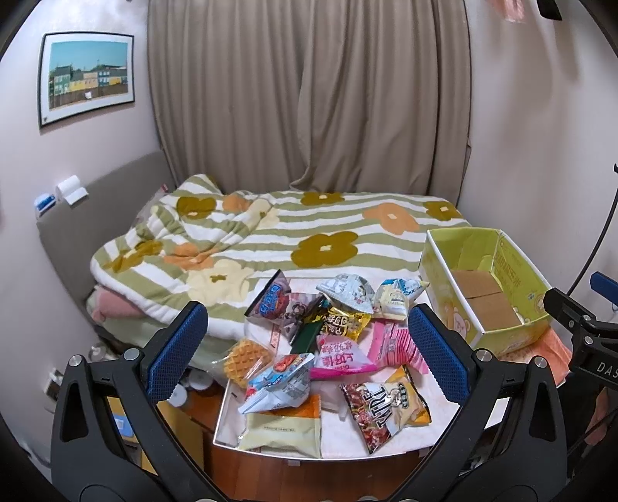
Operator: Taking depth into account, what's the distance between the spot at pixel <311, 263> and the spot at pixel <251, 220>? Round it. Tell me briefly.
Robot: Close to 17 inches.
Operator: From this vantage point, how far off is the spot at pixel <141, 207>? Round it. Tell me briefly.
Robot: It's about 46 inches away.
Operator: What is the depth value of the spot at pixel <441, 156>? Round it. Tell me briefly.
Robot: Depth: 54 inches.
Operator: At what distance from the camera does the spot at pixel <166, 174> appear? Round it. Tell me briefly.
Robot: Estimated at 56 inches.
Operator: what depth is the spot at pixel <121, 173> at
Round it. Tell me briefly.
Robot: It's 40 inches away.
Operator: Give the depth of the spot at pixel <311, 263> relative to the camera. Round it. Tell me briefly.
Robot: That's 35 inches.
